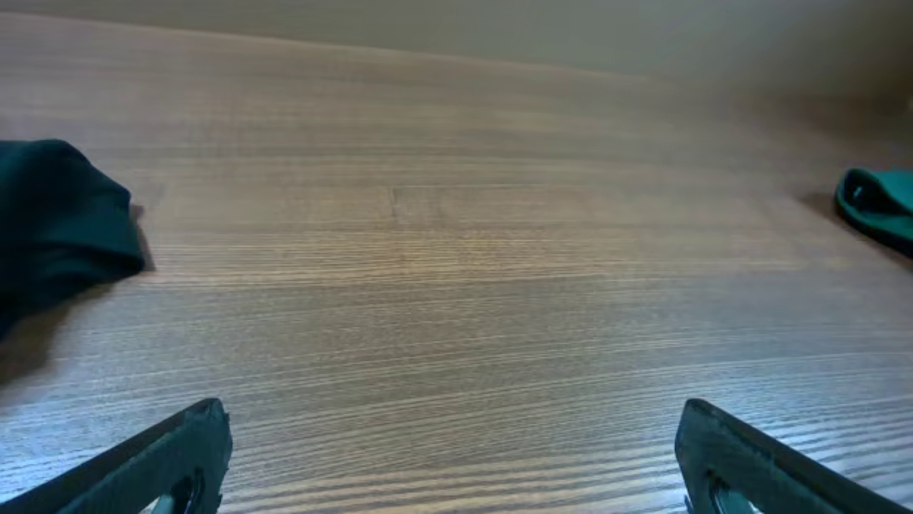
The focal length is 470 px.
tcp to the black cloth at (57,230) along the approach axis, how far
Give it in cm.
15.7

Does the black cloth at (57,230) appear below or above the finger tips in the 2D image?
above

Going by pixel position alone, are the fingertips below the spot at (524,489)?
no

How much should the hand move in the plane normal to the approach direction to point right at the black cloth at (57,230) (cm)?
left: 21.5 and down: 2.3

